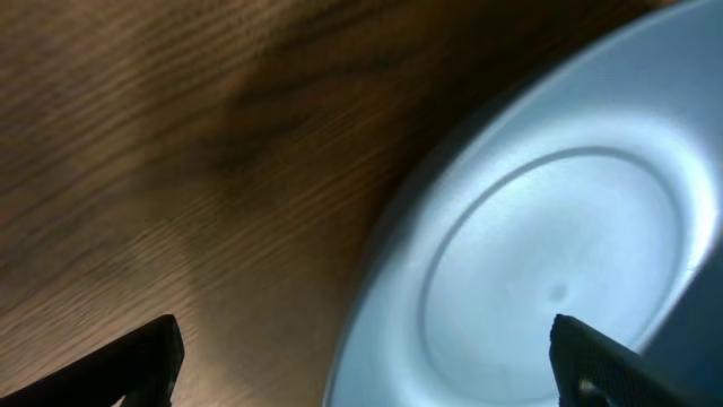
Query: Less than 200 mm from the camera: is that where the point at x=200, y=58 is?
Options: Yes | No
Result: Yes
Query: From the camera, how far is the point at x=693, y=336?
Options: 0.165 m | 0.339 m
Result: 0.165 m
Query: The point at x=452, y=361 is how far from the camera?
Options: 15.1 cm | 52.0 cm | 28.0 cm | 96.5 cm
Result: 15.1 cm
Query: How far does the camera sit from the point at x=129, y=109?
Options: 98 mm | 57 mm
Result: 98 mm
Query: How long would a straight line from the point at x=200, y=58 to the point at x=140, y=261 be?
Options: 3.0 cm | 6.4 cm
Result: 6.4 cm
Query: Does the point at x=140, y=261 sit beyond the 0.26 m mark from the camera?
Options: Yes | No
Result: No
